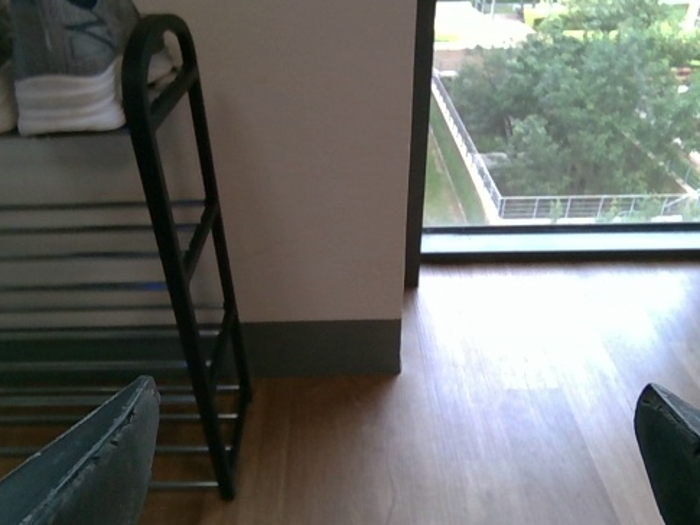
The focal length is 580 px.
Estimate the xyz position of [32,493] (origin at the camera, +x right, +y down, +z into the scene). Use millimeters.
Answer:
(-38, 28, 69)

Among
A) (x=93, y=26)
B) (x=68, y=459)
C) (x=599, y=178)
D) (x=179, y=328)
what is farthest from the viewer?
(x=599, y=178)

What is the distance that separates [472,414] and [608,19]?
0.713 meters

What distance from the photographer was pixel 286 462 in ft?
2.628

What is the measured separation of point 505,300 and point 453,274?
0.399 feet

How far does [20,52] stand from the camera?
0.442m

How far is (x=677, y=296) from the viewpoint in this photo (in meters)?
1.125

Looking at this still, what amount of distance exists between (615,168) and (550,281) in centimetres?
26.4

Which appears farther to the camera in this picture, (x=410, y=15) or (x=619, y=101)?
(x=619, y=101)

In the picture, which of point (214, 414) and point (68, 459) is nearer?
point (68, 459)

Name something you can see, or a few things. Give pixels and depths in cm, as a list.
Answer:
- rack (176, 264): 52.6 cm

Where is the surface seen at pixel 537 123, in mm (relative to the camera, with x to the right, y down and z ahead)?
(354, -263, 1086)

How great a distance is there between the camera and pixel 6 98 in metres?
0.475

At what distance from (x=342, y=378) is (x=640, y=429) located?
0.861m

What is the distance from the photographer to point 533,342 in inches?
39.99

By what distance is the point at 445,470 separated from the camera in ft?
2.608

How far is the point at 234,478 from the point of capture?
2.538 feet

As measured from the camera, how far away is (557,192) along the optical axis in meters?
1.178
